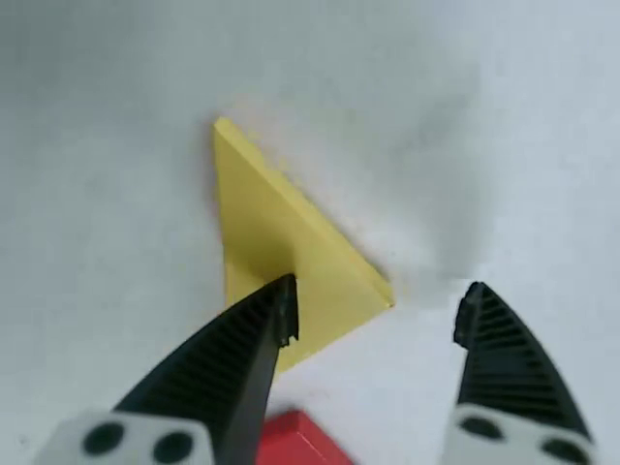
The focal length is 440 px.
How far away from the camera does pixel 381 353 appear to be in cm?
14.2

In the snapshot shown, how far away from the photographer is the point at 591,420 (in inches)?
5.68

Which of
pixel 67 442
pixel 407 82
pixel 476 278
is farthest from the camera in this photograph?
pixel 476 278

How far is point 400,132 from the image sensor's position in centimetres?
11.0

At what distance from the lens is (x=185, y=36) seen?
0.344ft

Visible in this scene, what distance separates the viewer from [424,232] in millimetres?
121

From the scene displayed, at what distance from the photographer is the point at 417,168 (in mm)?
114

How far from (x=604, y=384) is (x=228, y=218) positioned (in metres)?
0.13

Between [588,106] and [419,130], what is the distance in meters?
0.04

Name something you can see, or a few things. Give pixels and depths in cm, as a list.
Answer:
- yellow triangle [282, 252]: 12.5 cm

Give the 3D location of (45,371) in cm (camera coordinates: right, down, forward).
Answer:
(-10.3, 5.2, 16.4)

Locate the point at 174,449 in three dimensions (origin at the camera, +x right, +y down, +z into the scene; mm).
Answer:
(-24, 36, 73)

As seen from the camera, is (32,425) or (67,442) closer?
(67,442)

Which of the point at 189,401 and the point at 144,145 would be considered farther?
the point at 144,145

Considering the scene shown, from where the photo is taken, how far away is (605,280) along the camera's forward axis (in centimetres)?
12.2

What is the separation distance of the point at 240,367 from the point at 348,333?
53 mm

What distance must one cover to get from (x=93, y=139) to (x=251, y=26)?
2.11 inches

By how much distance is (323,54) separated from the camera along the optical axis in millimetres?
104
